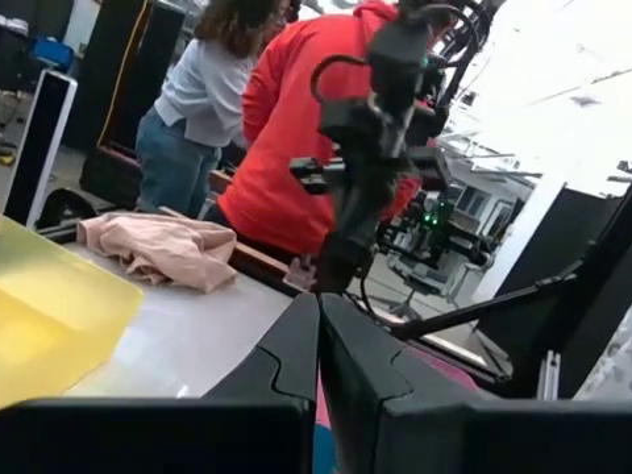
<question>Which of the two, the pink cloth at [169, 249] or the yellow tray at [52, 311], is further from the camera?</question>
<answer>pink cloth</answer>
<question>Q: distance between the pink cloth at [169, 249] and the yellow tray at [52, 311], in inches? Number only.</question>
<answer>7.5</answer>
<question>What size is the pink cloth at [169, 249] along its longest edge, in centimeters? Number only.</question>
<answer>23.4</answer>
